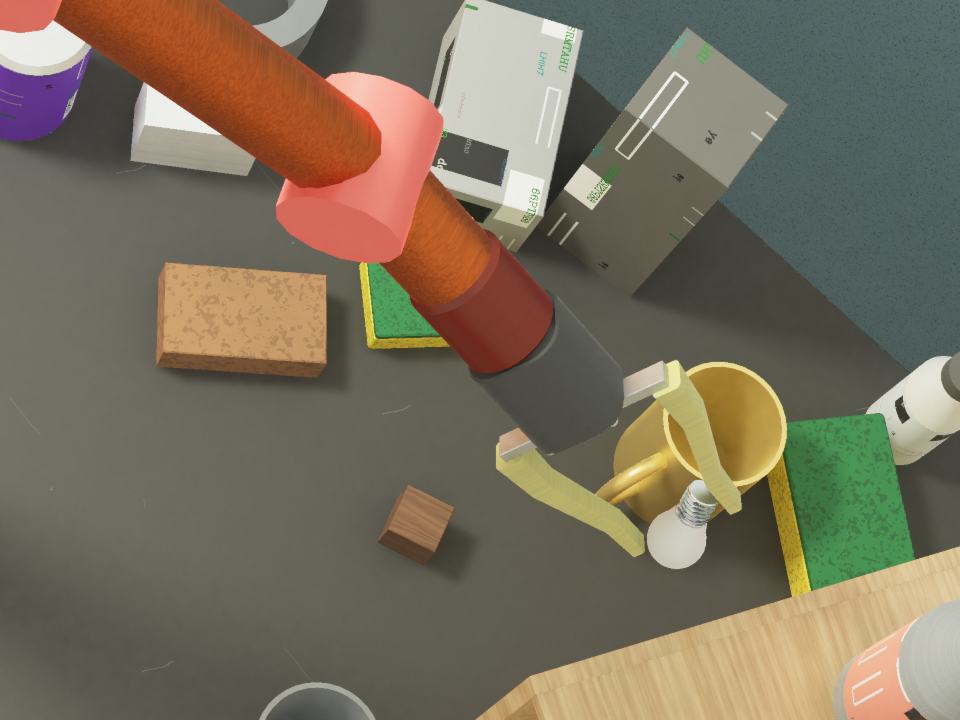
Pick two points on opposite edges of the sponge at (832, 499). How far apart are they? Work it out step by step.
Actual size ≈ 7.8 cm
Edge pixels: (775, 512), (899, 485)
Apparent size = √((899 − 775)² + (512 − 485)²) = 127 px
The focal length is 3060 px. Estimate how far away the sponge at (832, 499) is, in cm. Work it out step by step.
Distance from the camera = focal length × actual size ÷ apparent size = 3060 × 7.8 ÷ 127 = 187.9 cm
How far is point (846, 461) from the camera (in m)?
1.893
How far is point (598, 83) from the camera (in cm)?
255.0
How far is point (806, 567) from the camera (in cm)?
186.9
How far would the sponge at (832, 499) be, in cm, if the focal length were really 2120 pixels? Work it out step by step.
Distance from the camera = focal length × actual size ÷ apparent size = 2120 × 7.8 ÷ 127 = 130.2 cm
